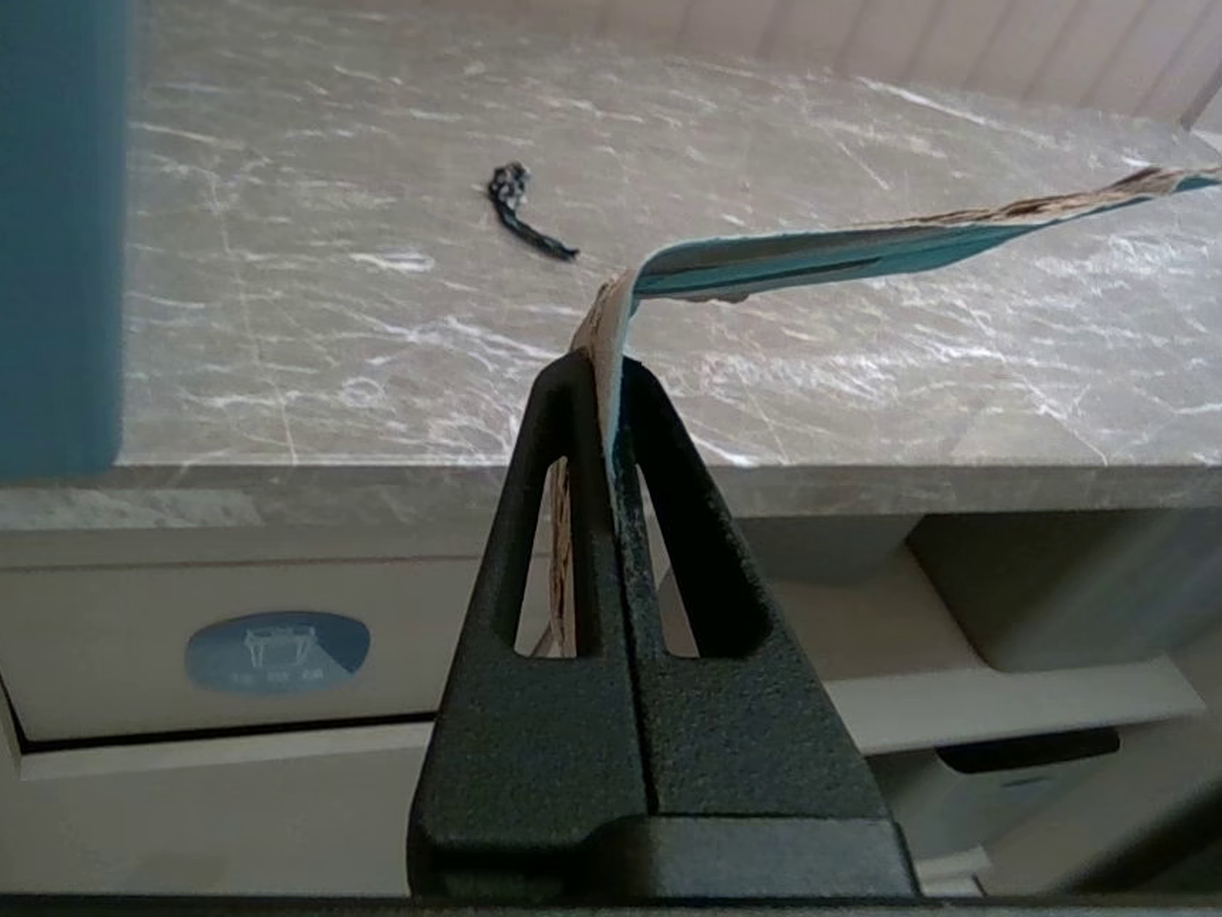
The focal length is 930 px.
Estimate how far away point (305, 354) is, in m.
0.394
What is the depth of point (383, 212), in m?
0.494
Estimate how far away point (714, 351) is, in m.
0.468
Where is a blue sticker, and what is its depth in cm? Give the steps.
Pixel: (276, 652)
Edges: (186, 653), (366, 653)
Size in the image = 366 - 186 = 180 px
Real size ≈ 10.1 cm
Distance = focal length * real size / size in the image = 930 * 10.1 / 180 = 52.2 cm
